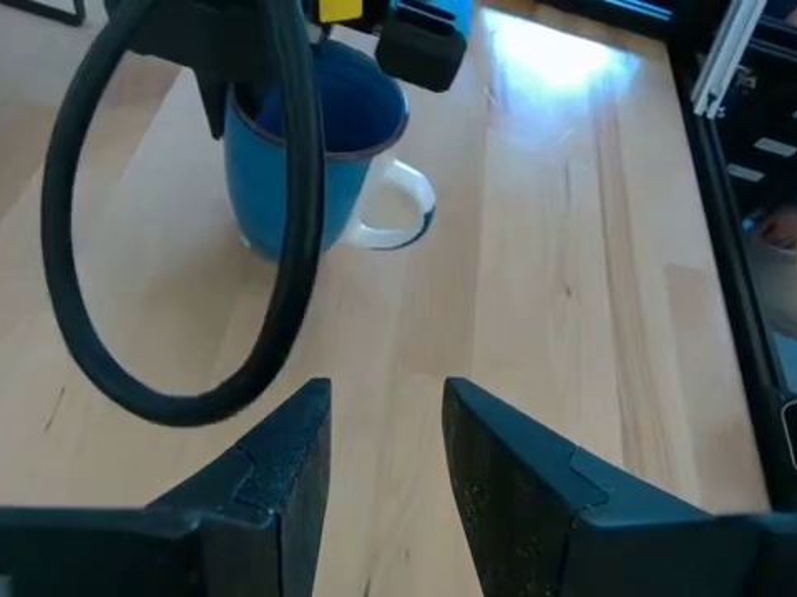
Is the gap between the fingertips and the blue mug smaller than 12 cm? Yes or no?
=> no
